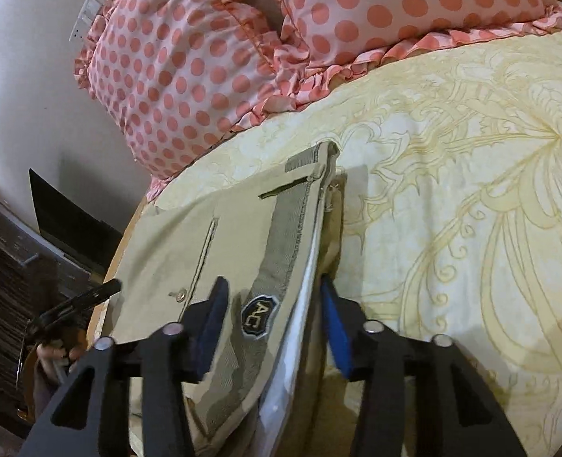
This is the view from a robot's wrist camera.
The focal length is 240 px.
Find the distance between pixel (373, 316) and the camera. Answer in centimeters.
9.1
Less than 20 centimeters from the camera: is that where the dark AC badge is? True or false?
True.
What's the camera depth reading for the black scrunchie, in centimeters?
No black scrunchie visible.
